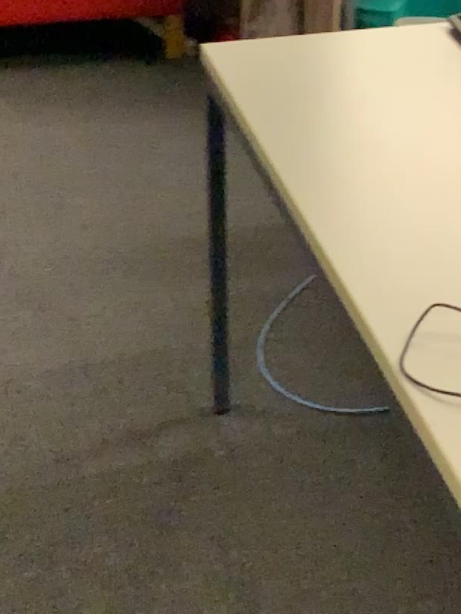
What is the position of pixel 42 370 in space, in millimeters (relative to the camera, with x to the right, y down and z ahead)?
(-363, 121, 2427)

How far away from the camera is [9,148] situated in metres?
3.26

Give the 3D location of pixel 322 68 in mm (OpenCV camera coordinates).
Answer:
(140, -365, 1823)

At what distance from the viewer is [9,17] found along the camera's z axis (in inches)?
141

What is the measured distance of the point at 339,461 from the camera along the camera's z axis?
2.20m

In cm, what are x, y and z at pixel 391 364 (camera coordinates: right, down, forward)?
(16, 6, 121)

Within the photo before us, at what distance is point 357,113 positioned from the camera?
5.52 feet

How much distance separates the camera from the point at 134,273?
2.71 metres

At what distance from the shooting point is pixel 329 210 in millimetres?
1460

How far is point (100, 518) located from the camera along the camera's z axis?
208cm

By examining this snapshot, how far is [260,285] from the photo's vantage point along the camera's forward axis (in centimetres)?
265

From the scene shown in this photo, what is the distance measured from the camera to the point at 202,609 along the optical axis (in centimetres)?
191
